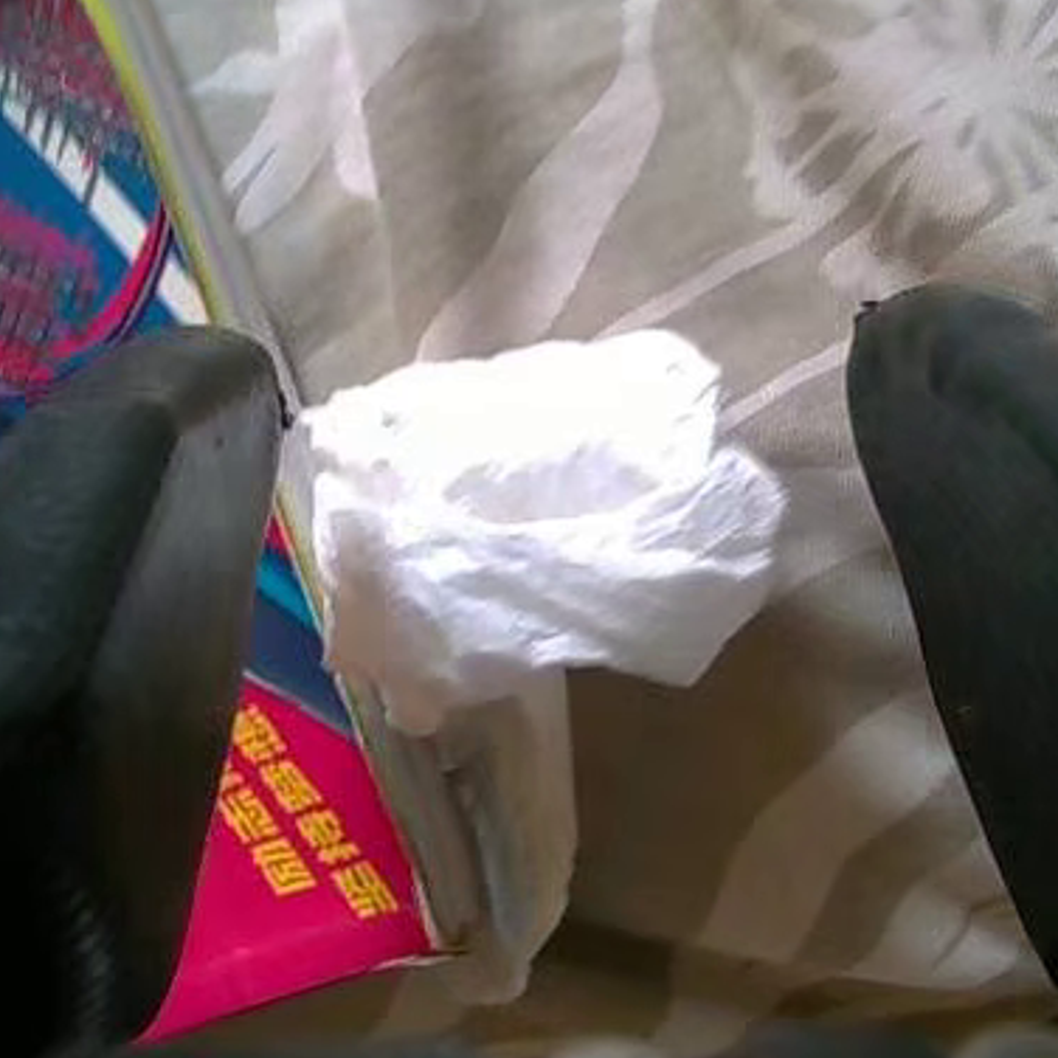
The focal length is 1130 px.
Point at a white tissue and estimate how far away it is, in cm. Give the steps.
Position in the image: (530, 510)
Endpoints: (318, 569), (774, 481)
Apparent span = √((774 - 318)² + (569 - 481)²) = 464 px
Actual span ≈ 4.4 cm
Depth = focal length · actual span / apparent span = 1130 · 4.4 / 464 = 10.7 cm
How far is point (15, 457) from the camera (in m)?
0.06
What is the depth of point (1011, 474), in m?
0.07
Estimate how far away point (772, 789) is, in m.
0.14
